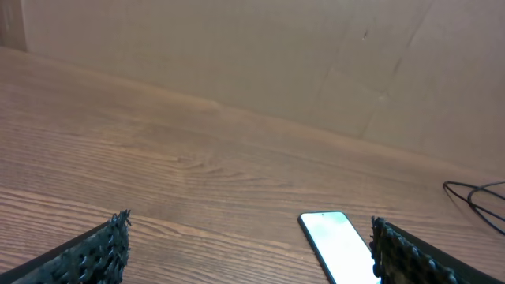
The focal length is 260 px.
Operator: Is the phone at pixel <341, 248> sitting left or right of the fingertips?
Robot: right
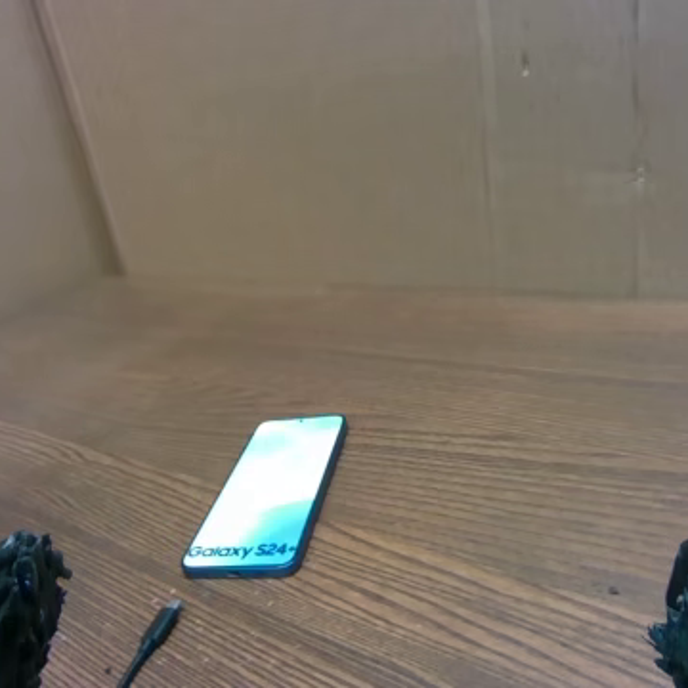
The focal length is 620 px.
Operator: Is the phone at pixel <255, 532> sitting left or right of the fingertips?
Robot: left
